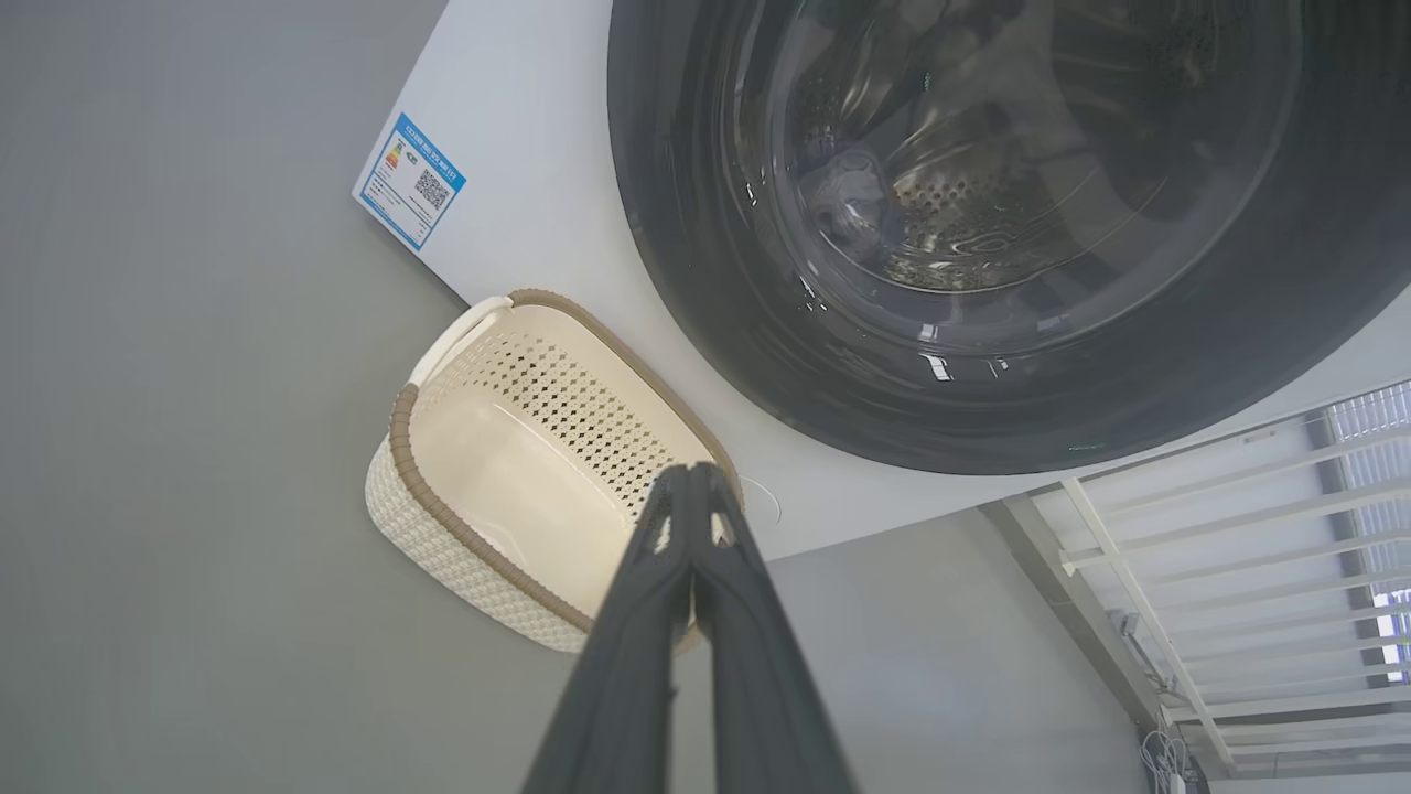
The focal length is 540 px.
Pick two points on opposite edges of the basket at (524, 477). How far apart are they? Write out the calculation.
True span: about 23.6 cm
Endpoints: (429, 573), (640, 362)
Span in the image = sqrt((640 - 429)^2 + (573 - 362)^2) = 298 px
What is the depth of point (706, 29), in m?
0.30
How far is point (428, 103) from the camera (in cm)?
39.9
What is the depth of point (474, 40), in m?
0.36
